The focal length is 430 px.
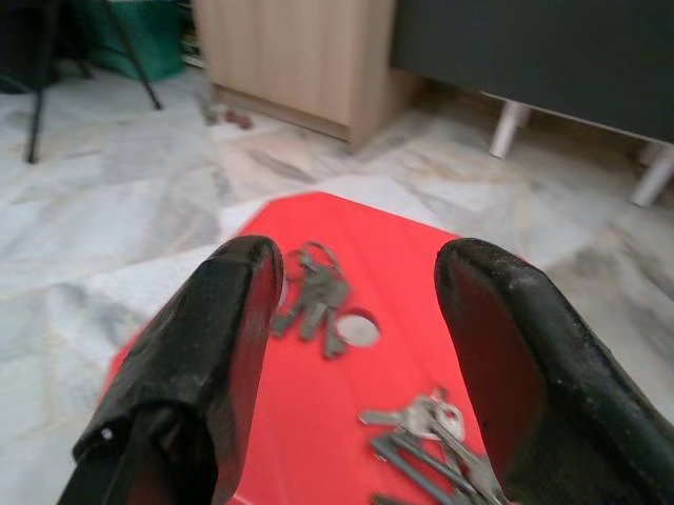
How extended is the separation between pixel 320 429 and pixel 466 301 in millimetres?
180

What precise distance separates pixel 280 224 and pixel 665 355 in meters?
0.85

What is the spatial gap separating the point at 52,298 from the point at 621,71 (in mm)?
1286

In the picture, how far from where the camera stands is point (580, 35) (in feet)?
3.02

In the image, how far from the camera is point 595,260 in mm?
981

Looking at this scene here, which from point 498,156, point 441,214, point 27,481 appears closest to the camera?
point 27,481

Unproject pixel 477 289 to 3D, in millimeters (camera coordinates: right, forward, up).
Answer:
(26, 77, -8)

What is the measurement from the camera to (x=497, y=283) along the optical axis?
2.84 inches

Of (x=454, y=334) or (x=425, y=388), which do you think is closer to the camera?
(x=454, y=334)

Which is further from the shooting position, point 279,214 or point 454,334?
point 279,214

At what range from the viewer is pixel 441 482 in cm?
21.7

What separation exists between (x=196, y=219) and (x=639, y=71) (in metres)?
1.04

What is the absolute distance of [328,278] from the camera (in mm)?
309

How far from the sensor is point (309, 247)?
34.0cm

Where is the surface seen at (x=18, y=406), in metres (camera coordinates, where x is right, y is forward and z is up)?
(-0.505, 0.680, -0.256)

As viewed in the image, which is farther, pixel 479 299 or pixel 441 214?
pixel 441 214

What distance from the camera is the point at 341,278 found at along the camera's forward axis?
1.026 feet

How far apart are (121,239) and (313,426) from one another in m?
0.87

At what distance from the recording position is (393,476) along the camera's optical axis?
0.22 metres

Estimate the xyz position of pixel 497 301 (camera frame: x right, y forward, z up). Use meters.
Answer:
(0.027, 0.070, -0.009)

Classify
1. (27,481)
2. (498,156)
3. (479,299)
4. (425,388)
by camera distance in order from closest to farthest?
(479,299), (425,388), (27,481), (498,156)

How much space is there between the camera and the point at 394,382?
0.847 ft
